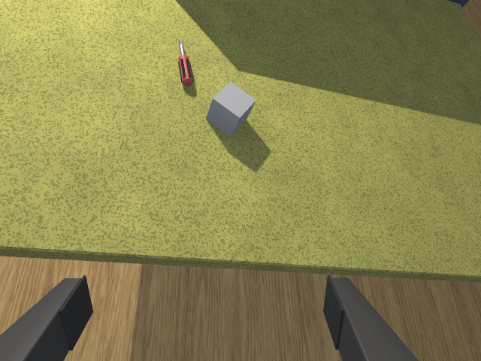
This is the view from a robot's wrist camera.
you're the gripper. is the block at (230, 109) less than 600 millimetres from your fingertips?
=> yep
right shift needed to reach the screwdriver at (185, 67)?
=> nope
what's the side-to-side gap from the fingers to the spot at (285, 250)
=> right: 64 millimetres
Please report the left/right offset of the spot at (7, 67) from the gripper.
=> left: 252 millimetres
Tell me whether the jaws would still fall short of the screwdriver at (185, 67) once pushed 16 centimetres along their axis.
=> yep
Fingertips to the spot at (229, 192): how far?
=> approximately 272 millimetres
